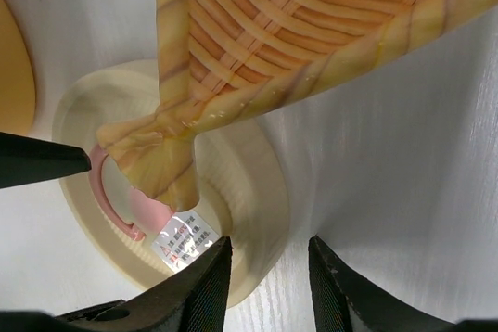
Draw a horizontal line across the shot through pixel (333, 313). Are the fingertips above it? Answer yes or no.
Yes.
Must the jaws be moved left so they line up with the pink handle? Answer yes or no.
Yes.
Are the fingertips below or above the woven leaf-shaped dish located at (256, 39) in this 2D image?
Below.
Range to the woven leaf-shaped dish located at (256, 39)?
Approx. 8.7 cm.
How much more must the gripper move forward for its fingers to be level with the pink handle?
Approx. 1.5 cm.
